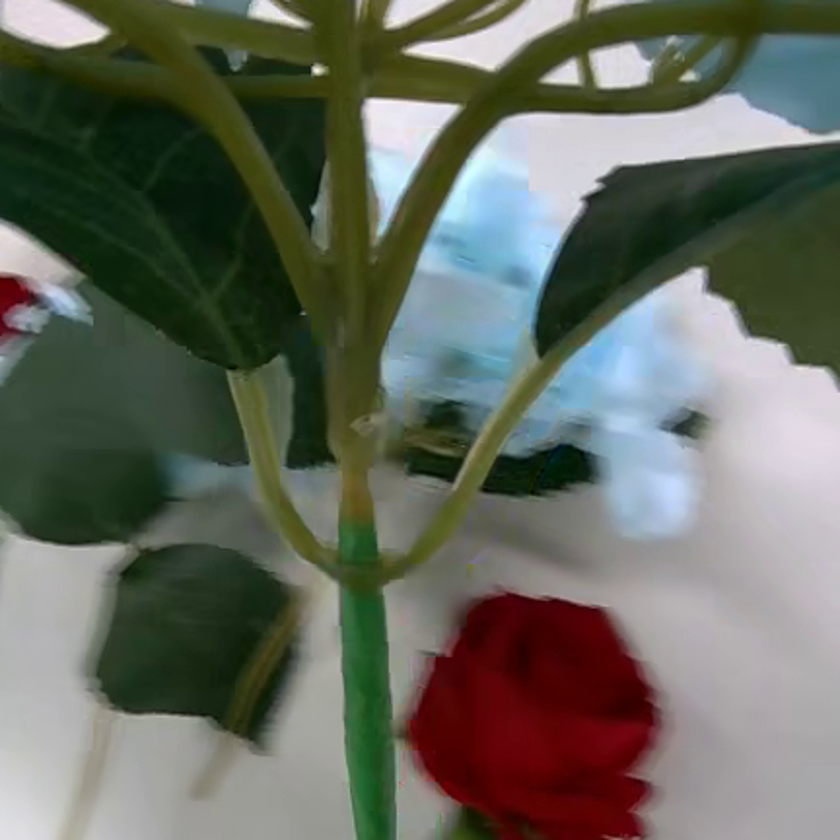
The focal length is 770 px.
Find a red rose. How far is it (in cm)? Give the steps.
Pixel: (524, 716)
Endpoints: (417, 709), (650, 743)
Span in pixels = sqrt((650 - 417)^2 + (743 - 709)^2) = 235 px
True span: about 6.9 cm
Depth = focal length * true span / span in pixels = 770 * 6.9 / 235 = 22.6 cm
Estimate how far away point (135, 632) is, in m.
0.308
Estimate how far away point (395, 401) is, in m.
0.220
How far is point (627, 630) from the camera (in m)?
0.260
